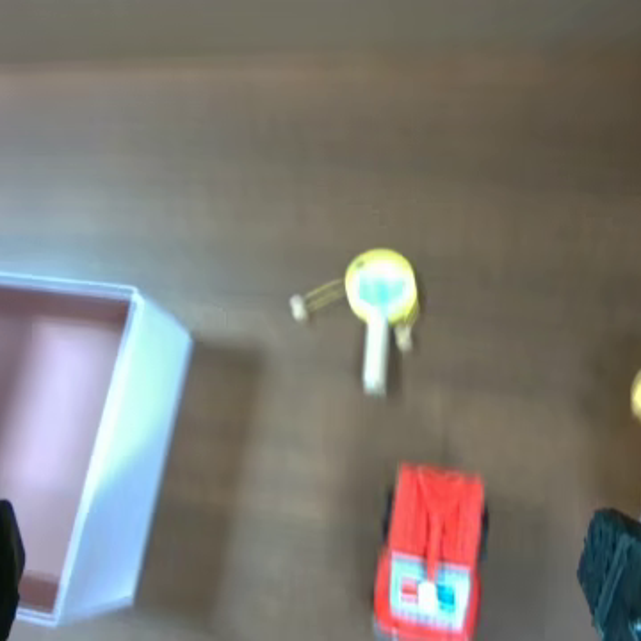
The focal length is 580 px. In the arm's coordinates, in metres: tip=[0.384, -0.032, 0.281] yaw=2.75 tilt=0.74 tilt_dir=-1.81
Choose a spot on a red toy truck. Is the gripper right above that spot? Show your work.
Red toy truck: pixel (426, 593)
Where the gripper would land: (378, 508)
Error right in the picture ≈ 0.025 m
Error up in the picture ≈ -0.040 m
Picture right, in the arm's axes = (cos(yaw), sin(yaw)) = (cos(2.75), sin(2.75)) = (-0.924, 0.382)
Picture up, in the arm's axes = (-sin(yaw), cos(yaw)) = (-0.382, -0.924)
Move = error right * picture right + error up * picture up = 0.025 * (-0.924, 0.382) + (-0.040) * (-0.382, -0.924) = (-0.008, 0.047) m
New position = tip + move = (0.384, -0.032) + (-0.008, 0.047) = (0.376, 0.015) m
Distance to move = sqrt((-0.008)^2 + 0.047^2) = 0.048 m
Lined up (within 0.02 m)? 0.048 >= 0.02, so no
